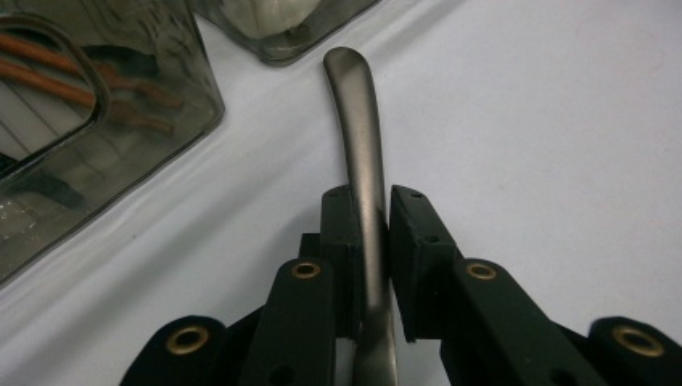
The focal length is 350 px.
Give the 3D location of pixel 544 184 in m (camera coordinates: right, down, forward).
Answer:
(0.072, -0.003, 0.124)

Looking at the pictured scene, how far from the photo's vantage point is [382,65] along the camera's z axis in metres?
0.15

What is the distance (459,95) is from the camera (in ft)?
0.46

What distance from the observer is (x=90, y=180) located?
101 mm

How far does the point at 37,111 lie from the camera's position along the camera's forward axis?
0.13 meters

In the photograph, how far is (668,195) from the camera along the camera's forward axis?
0.406ft

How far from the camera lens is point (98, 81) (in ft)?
0.28

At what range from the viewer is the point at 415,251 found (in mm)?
71

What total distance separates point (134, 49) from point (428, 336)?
100 mm

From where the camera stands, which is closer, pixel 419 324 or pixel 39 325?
pixel 419 324

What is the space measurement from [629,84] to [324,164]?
0.14 m

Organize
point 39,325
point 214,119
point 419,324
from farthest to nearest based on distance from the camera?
point 214,119
point 39,325
point 419,324

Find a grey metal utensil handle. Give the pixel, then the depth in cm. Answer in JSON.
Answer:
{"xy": [362, 131], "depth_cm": 11.3}

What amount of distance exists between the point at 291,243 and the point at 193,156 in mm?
49

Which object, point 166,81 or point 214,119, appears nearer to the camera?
point 166,81

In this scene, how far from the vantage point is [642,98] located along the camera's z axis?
0.14 meters

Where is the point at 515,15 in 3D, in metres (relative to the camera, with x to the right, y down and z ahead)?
(0.084, -0.086, 0.167)

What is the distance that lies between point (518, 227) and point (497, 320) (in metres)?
0.07
